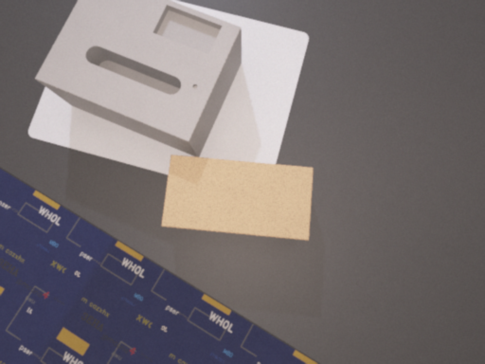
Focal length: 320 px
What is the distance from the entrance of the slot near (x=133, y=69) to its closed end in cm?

2.8

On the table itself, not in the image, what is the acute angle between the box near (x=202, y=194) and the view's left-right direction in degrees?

5

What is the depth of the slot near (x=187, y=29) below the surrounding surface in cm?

0.8

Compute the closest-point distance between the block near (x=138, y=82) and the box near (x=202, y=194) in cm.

0.9

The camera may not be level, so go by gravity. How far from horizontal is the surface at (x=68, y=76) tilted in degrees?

0

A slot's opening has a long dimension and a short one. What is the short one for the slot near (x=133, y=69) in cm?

2.0

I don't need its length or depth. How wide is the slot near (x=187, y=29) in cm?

3.4

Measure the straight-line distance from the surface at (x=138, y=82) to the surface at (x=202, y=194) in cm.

12.7

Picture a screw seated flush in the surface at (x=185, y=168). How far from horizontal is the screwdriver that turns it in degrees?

90

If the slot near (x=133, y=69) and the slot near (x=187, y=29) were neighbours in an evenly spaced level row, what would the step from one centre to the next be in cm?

6.9

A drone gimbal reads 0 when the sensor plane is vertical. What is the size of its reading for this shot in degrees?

81

